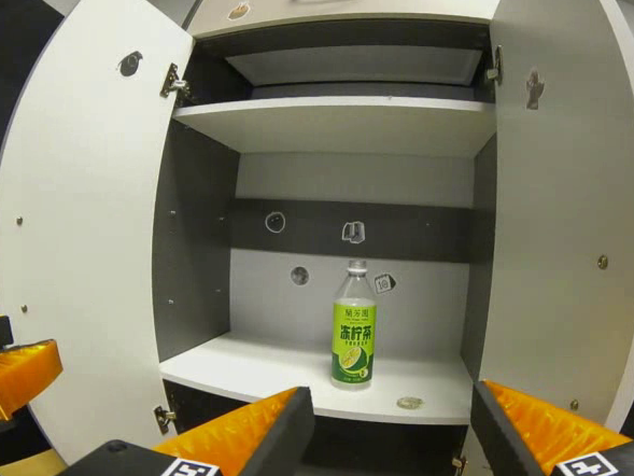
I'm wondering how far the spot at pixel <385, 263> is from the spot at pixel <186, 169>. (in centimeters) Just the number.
42.2
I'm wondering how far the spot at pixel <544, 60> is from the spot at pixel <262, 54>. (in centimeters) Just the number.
48.8
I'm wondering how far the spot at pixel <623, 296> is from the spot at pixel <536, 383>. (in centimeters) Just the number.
12.6
